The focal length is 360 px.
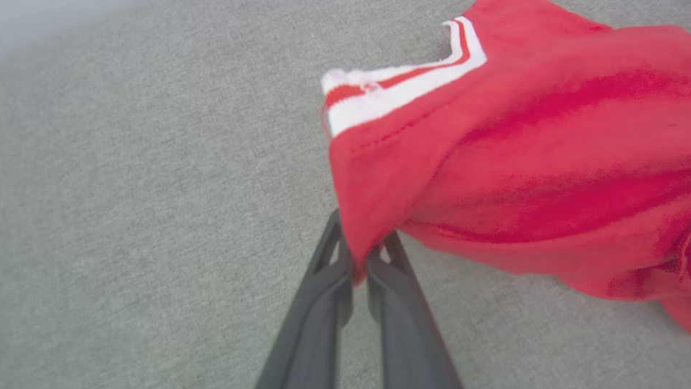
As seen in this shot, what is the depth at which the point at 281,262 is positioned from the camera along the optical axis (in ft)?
0.608

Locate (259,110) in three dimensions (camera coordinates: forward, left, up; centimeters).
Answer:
(22.0, 5.3, 5.1)

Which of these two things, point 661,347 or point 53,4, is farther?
point 53,4

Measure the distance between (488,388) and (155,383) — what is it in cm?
15.7

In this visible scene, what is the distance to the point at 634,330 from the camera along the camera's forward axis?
0.158 metres

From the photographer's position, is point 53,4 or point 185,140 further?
point 53,4

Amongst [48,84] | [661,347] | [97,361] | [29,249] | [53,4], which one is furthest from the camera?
[53,4]

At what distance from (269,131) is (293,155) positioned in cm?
2.3

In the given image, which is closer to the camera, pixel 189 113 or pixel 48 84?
pixel 189 113

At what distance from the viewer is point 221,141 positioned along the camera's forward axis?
0.216 meters

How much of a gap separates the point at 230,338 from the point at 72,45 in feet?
0.835

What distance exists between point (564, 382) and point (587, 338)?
0.078 feet

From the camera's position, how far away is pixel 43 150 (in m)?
0.234

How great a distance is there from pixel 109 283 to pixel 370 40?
0.207 meters

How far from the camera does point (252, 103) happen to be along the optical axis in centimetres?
22.3

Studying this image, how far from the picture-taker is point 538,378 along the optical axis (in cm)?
15.6

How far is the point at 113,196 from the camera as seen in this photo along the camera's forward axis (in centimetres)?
21.2

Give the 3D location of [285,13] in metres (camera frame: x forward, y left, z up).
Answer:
(0.251, 0.043, 0.128)

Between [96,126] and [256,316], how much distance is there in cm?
16.4

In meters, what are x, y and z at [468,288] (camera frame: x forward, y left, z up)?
(0.170, -0.060, -0.047)

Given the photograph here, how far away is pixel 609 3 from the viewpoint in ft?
0.724

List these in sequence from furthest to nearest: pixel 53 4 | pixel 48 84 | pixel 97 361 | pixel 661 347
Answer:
pixel 53 4 → pixel 48 84 → pixel 97 361 → pixel 661 347

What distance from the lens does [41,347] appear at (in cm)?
18.7
